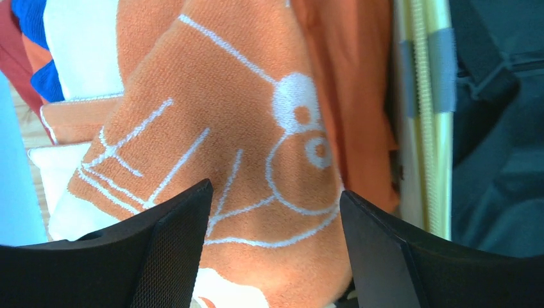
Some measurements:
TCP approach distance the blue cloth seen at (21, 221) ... 46 millimeters.
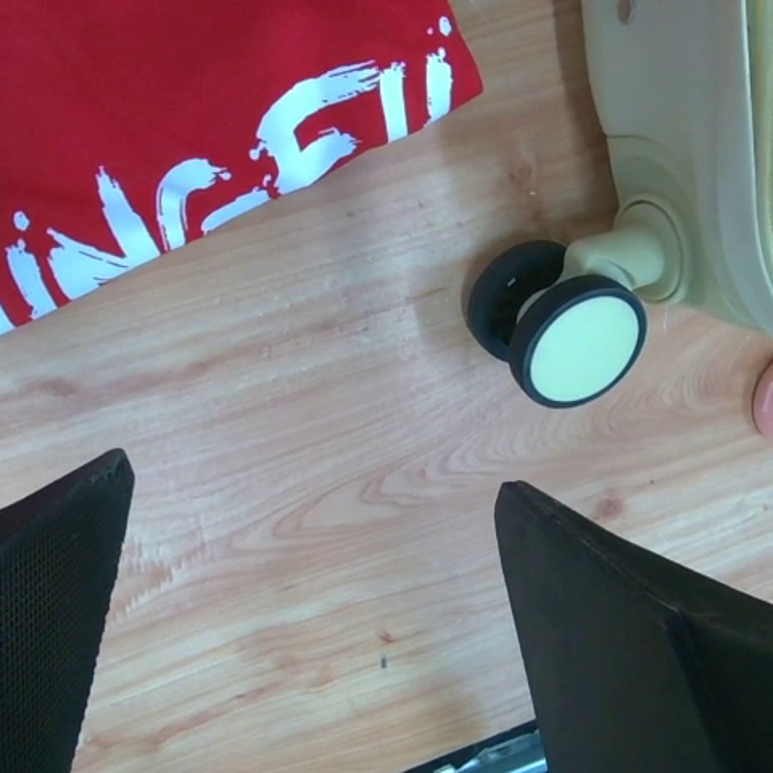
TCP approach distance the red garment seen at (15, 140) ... 130 millimeters.
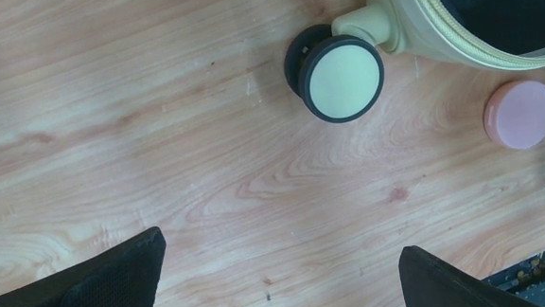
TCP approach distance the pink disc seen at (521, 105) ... 185 millimeters.
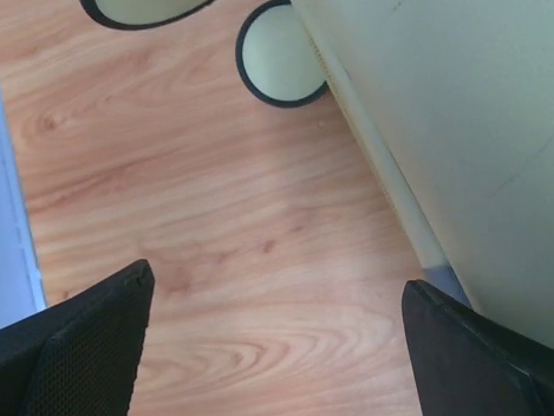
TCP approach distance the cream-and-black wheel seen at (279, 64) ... 188 millimeters.
